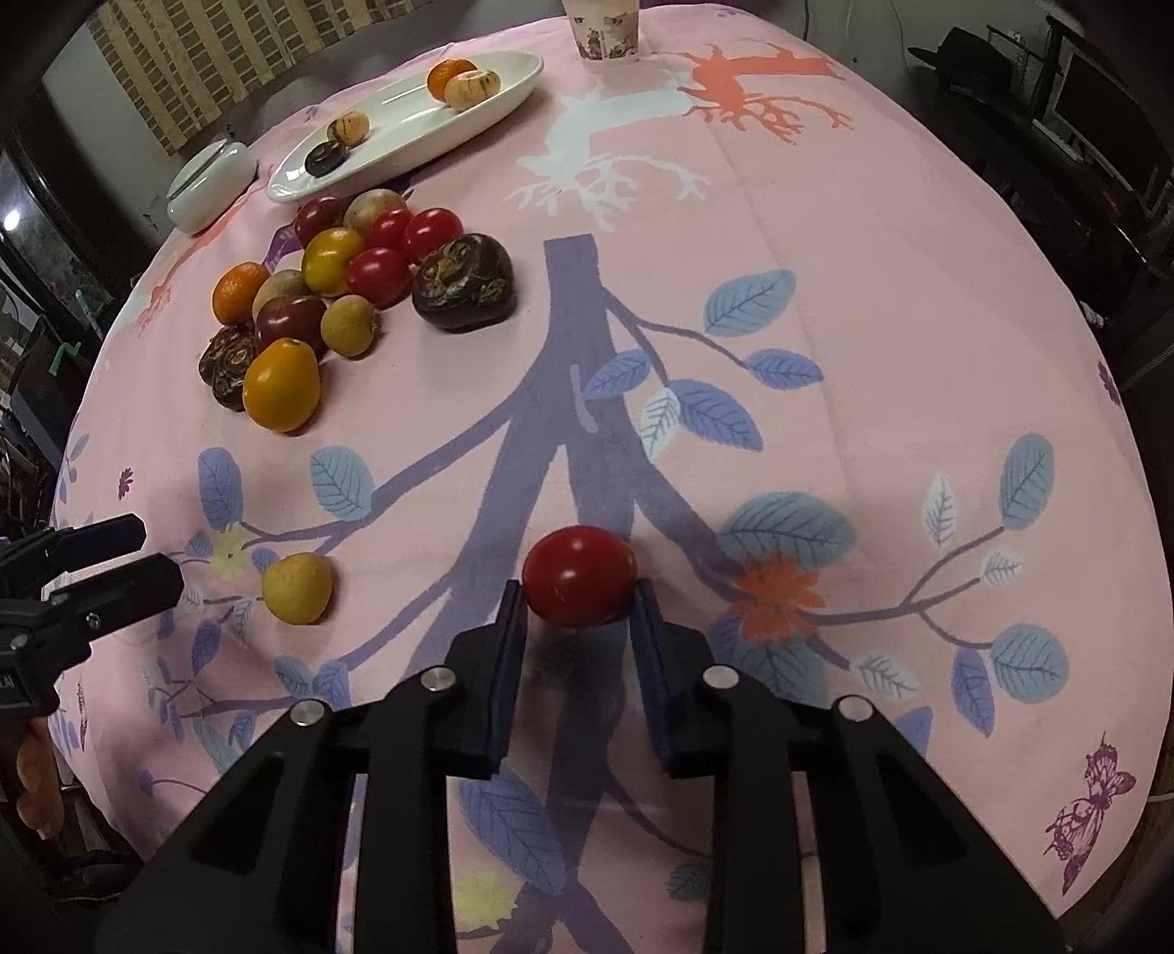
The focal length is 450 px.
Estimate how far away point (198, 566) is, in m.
0.16
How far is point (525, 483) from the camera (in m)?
0.15
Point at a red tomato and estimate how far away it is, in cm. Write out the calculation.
Pixel: (579, 574)
Edge pixels: (523, 588), (636, 565)
Span in the image = sqrt((636 - 523)^2 + (588 - 565)^2) = 115 px
Real span: about 3.1 cm
Distance from the camera = focal length * real span / span in the image = 450 * 3.1 / 115 = 12.1 cm
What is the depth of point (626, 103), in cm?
23.5
